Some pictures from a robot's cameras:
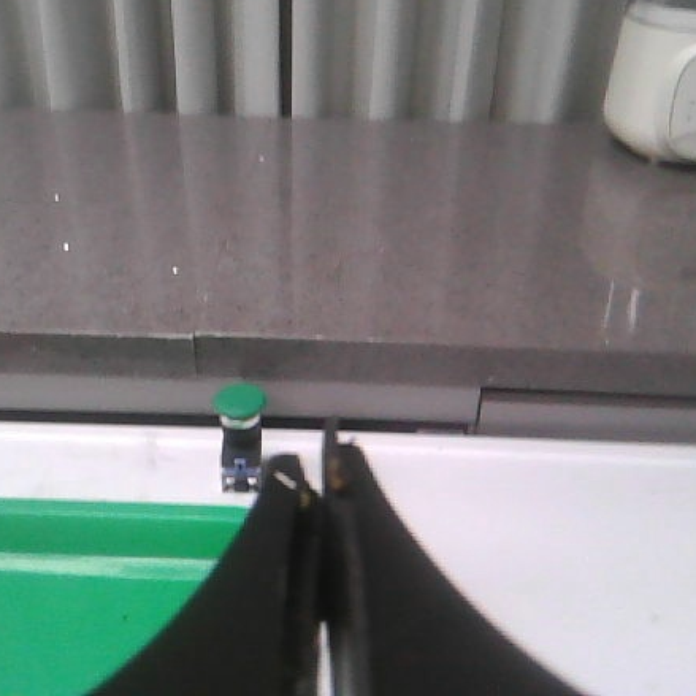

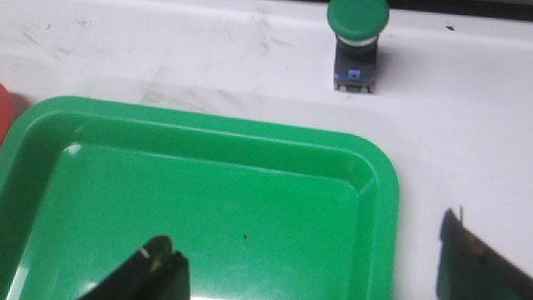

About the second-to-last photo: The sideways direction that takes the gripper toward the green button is left.
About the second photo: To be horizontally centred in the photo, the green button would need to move left.
